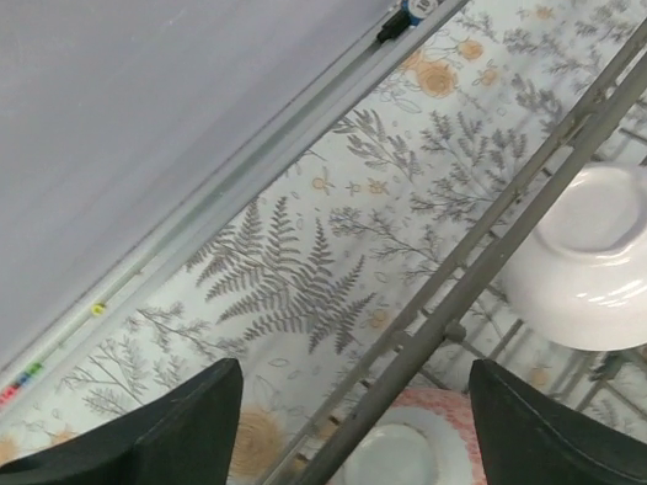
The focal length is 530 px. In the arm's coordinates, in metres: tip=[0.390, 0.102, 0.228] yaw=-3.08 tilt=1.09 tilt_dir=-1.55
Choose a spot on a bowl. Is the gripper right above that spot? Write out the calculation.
Bowl: at (604, 273)
Going straight down, the gripper lands at: (343, 392)
Offset right in the image ~ 0.127 m
Offset up in the image ~ 0.053 m
Image right, in the arm's axes = (cos(yaw), sin(yaw)) = (cos(-3.08), sin(-3.08)) = (-0.998, -0.062)
Image up, in the arm's axes = (-sin(yaw), cos(yaw)) = (0.062, -0.998)
Move = offset right * image right + offset up * image up = 0.127 * (-0.998, -0.062) + 0.053 * (0.062, -0.998) = (-0.123, -0.061) m
Target = tip + move = (0.390, 0.102) + (-0.123, -0.061) = (0.267, 0.041) m
Distance to move = sqrt((-0.123)**2 + (-0.061)**2) = 0.137 m
Lined up (within 0.02 m)? 0.137 >= 0.02, so no
